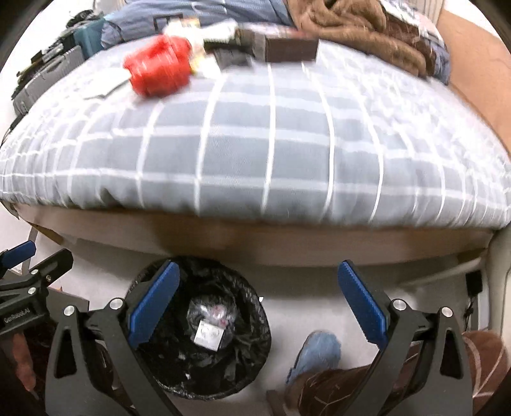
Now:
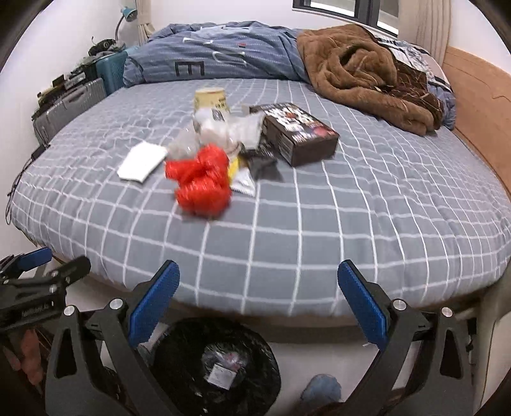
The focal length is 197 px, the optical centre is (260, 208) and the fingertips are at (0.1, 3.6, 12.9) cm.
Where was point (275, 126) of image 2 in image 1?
[248, 31]
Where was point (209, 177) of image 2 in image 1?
[165, 52]
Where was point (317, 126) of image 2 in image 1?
[294, 31]
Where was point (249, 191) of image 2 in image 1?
[214, 77]
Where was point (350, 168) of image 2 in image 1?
[335, 73]
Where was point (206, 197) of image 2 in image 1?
[159, 69]
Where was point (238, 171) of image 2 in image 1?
[202, 62]
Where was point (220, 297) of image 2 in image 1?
[167, 184]
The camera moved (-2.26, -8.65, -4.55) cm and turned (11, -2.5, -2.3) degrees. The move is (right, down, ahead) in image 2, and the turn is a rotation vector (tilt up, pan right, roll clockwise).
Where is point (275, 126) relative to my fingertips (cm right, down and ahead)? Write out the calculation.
Match in image 1: (248, 31)
Lens distortion: too large to triangulate
Estimated depth ≈ 28.9 cm
Right of the camera ≈ 2.4 cm
Down from the camera ≈ -12.9 cm
Offset = (right, down, depth) − fingertips = (2.4, -12.9, 28.9) − (0.1, 3.6, 12.9) = (2.3, -16.5, 16.0) cm
Is that point where the fingertips would close? no
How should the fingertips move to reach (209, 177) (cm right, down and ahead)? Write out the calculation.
Match in image 1: (165, 52)
Lens distortion: too large to triangulate
Estimated depth ≈ 19.6 cm
Right of the camera ≈ -5.2 cm
Down from the camera ≈ -3.2 cm
Offset = (right, down, depth) − fingertips = (-5.2, -3.2, 19.6) − (0.1, 3.6, 12.9) = (-5.3, -6.8, 6.7) cm
Is that point where the fingertips would close? no
